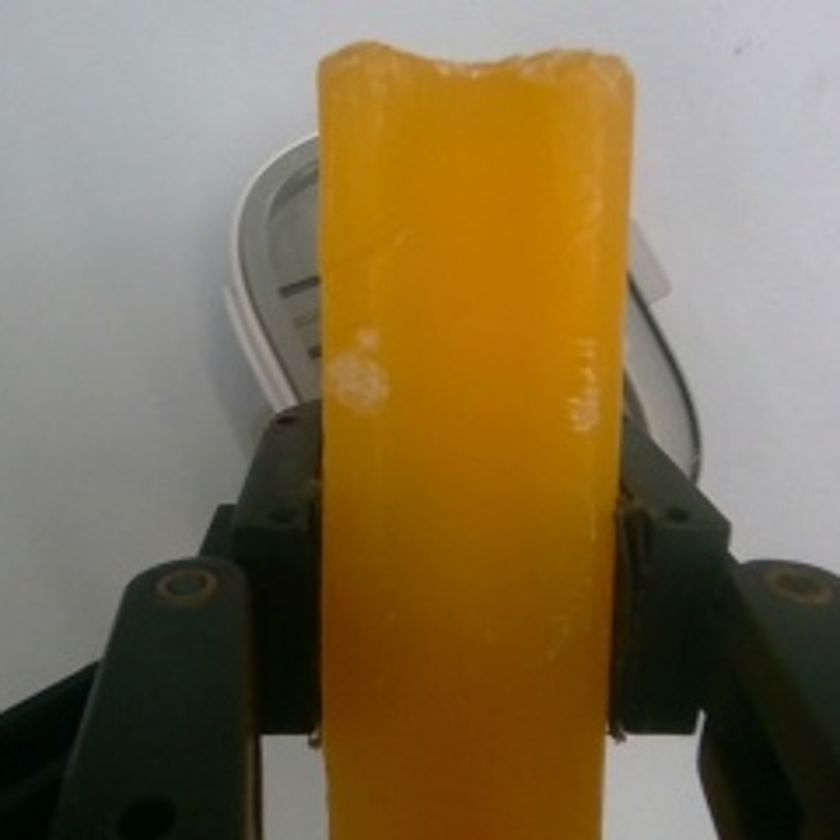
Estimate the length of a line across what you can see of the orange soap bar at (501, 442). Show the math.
Physical size ≈ 2.9 cm
Opposite edges: (323, 442), (617, 442)
Apparent size = 617 − 323 = 294 px
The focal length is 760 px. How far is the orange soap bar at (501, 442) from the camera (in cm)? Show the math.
Depth = focal length × physical size ÷ apparent size = 760 × 2.9 ÷ 294 = 7.5 cm
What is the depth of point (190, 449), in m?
0.217
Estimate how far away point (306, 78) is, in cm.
23.2
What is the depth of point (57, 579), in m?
0.209
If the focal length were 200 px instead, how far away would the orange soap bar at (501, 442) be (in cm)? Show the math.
Depth = focal length × physical size ÷ apparent size = 200 × 2.9 ÷ 294 = 2.0 cm
